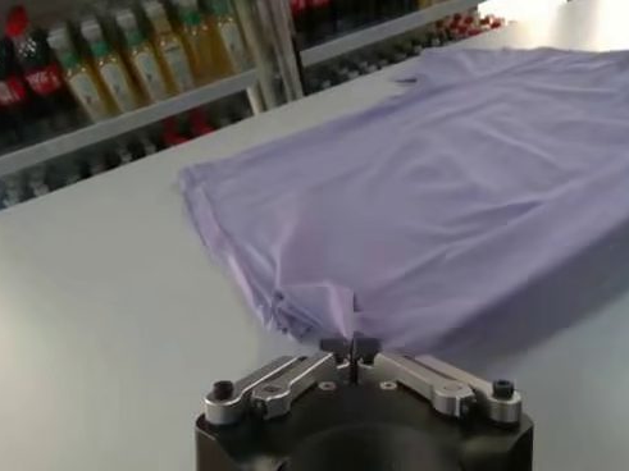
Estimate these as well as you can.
Operator: What's the camera depth reading for pixel <310, 187>, in meters? Return JSON.
Robot: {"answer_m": 0.424}
Operator: What distance is pixel <167, 206> from the camera at, in meters? Return JSON.
Robot: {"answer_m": 0.463}
Operator: Estimate the distance from the camera to pixel <241, 347>. Report lengths in meters. Return JSON.
Robot: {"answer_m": 0.291}
Operator: Is pixel <591, 219> in excess of 0.2 m from the lens? Return JSON.
Robot: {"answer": true}
Operator: quick check: pixel <433, 64> or pixel <122, 123> closer to cam? Return JSON.
Robot: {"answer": "pixel <433, 64>"}
Operator: So how far away from us is pixel <434, 117> in this picture, in meters? Return JSON.
Robot: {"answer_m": 0.487}
Operator: Work out how far pixel <122, 123> is from pixel <433, 64>. Report lengths in meters. Return JSON.
Robot: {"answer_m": 0.736}
Operator: Checking: how far is pixel <167, 206> from pixel <434, 117>, in meters? Return JSON.
Robot: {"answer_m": 0.318}
